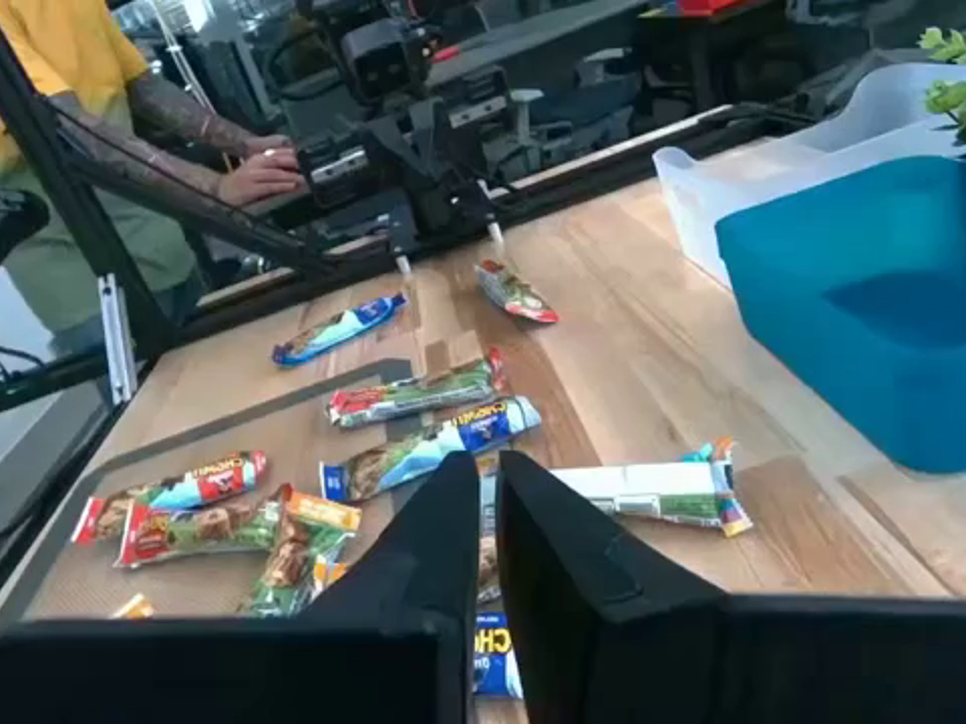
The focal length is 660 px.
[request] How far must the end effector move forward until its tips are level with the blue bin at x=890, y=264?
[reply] Something like 294 mm.
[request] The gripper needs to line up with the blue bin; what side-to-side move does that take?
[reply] Best guess: 273 mm right.
